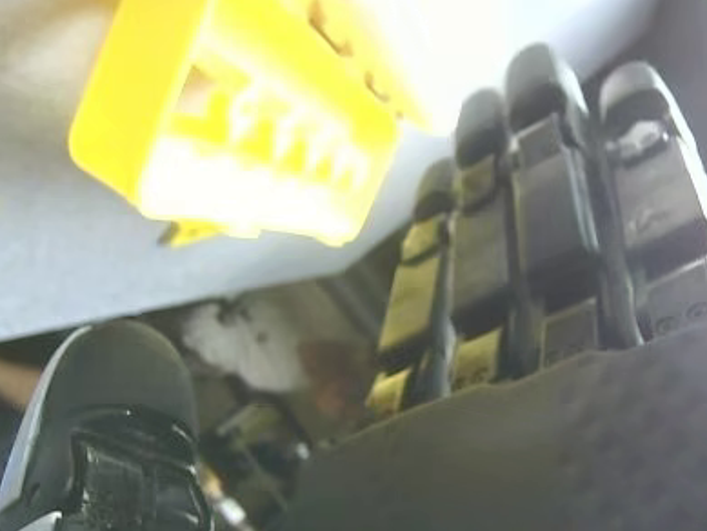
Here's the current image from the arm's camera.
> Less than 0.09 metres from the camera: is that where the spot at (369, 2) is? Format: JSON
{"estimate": false}
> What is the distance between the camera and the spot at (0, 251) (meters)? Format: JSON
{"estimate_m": 0.322}
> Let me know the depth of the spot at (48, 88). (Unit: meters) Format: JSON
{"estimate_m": 0.253}
